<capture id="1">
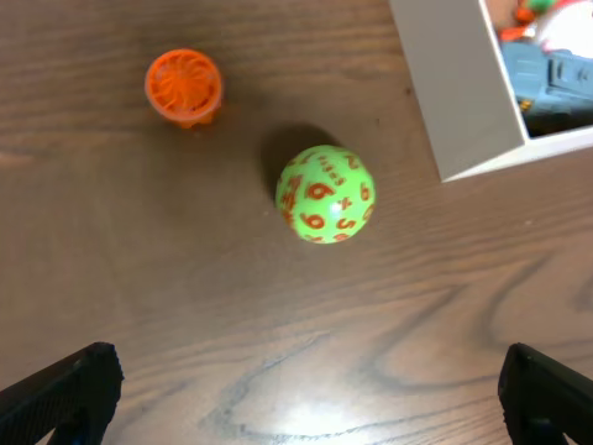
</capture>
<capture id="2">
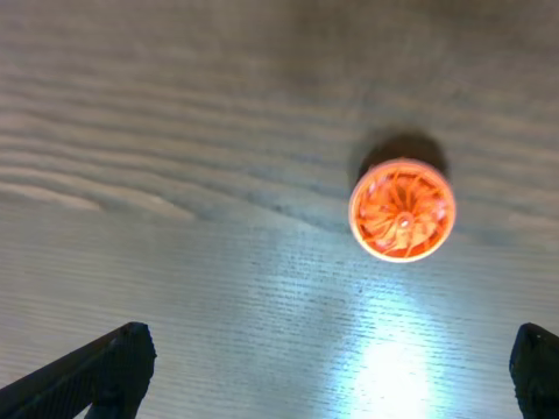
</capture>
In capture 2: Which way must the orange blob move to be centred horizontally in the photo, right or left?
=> left
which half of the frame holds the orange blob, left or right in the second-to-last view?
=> left
